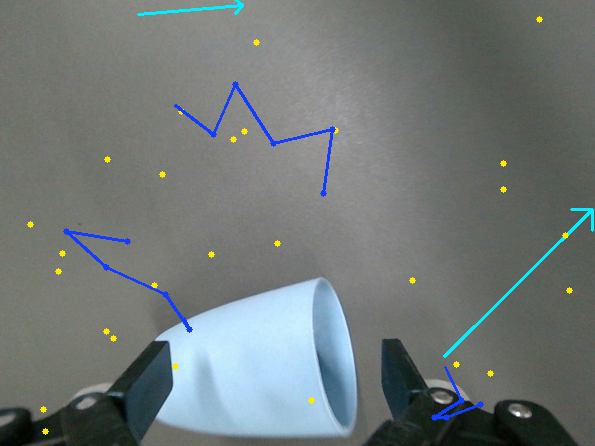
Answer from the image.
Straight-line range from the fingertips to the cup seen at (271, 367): 5 mm.
